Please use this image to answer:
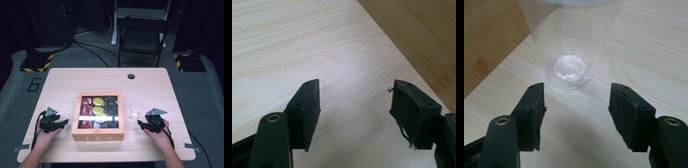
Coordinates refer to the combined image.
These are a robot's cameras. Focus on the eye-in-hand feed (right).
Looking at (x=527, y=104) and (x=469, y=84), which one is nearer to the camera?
(x=527, y=104)

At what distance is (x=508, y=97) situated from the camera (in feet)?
0.46

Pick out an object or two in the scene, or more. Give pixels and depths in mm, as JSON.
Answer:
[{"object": "cup", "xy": [570, 42], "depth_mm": 87}]

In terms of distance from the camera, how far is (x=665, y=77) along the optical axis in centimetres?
16.1

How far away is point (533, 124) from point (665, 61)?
160 mm

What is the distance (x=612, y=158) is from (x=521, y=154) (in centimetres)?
7.1

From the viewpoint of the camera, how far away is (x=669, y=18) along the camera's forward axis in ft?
0.68

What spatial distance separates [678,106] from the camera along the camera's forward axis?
146 millimetres

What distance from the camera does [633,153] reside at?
0.401 feet

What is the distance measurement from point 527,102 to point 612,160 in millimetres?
86

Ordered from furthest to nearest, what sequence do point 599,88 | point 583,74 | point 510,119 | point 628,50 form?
point 628,50, point 599,88, point 583,74, point 510,119

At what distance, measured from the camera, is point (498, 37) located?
141 millimetres

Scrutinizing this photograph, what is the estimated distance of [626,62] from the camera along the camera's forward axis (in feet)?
0.55

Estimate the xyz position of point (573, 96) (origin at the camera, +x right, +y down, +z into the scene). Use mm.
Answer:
(-3, 12, 145)

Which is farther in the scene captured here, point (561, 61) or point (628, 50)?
point (628, 50)

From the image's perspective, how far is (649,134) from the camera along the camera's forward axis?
2.80 inches

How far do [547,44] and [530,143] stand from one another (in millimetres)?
58

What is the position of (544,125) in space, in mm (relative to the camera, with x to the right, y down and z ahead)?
(-27, 36, 130)
